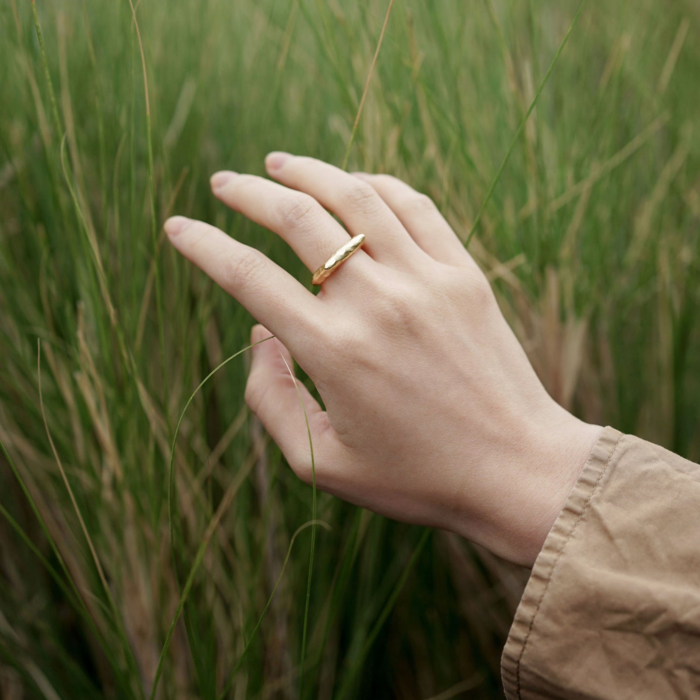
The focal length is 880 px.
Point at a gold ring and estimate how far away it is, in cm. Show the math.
Position in the image: (338, 258)
Edges: (311, 283), (364, 234)
Size in the image = √((364 - 311)² + (283 - 234)²) = 72 px
Physical size ≈ 2.0 cm
Depth = focal length × physical size / size in the image = 880 × 2.0 / 72 = 24.4 cm
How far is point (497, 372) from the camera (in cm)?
24.6
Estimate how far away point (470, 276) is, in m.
0.26
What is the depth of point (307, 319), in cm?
23.7
